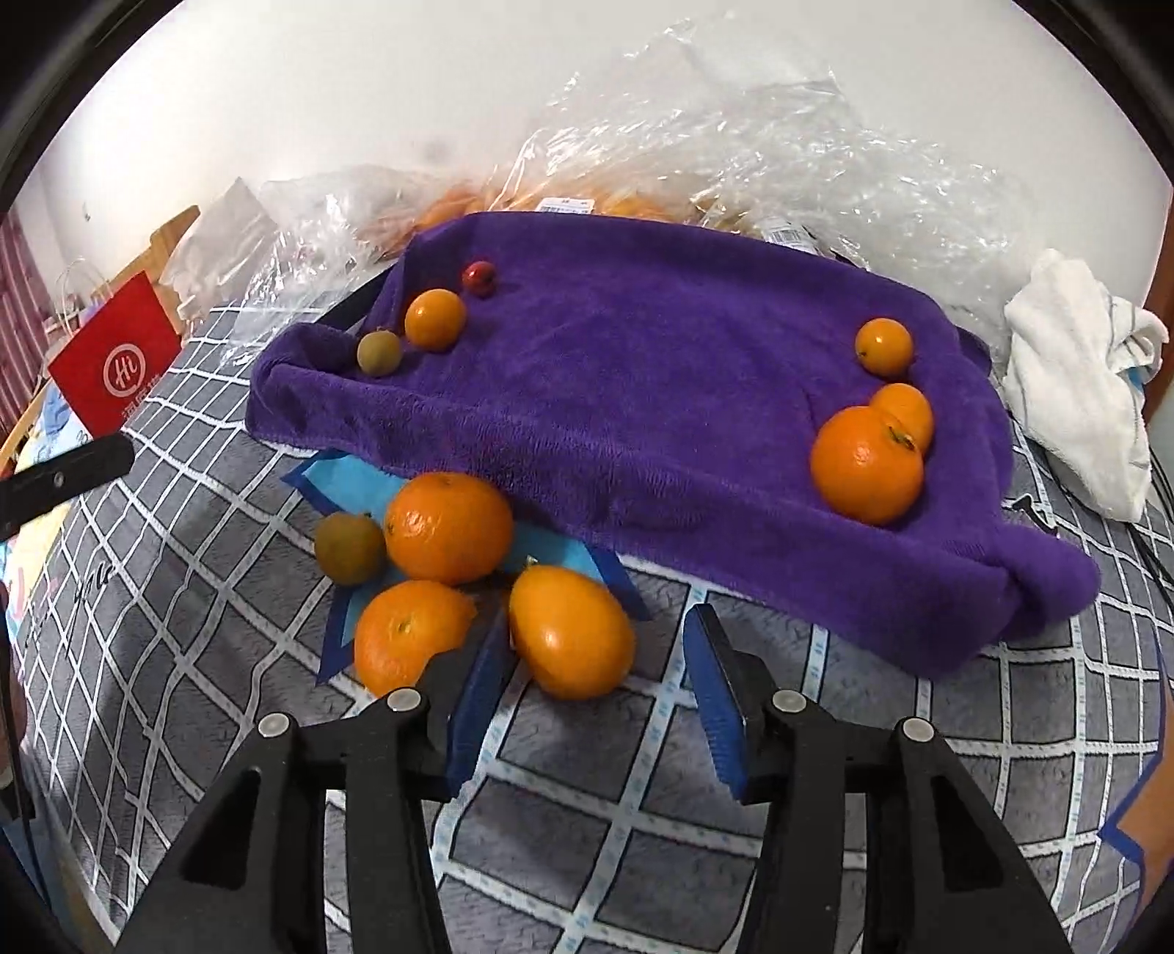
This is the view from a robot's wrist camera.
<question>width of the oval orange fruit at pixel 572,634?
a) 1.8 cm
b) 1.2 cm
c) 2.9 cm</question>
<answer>c</answer>
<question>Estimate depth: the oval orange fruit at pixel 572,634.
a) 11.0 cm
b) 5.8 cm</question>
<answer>a</answer>
